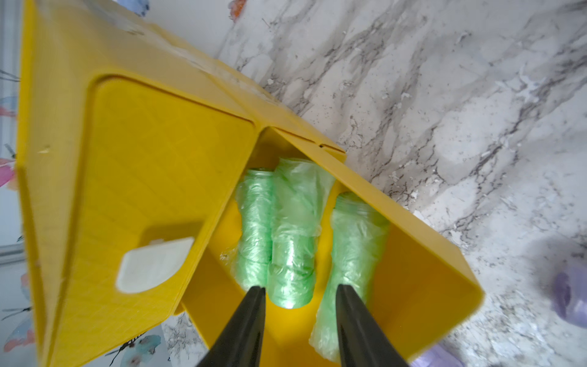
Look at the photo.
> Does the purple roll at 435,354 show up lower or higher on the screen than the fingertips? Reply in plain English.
The purple roll at 435,354 is lower in the photo.
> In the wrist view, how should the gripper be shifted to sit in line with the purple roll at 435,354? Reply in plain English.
122 millimeters right and 119 millimeters down, roughly.
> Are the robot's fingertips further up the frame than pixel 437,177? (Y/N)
N.
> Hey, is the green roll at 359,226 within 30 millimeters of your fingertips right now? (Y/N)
N
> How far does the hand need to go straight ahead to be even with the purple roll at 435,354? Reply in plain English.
36 millimeters more.
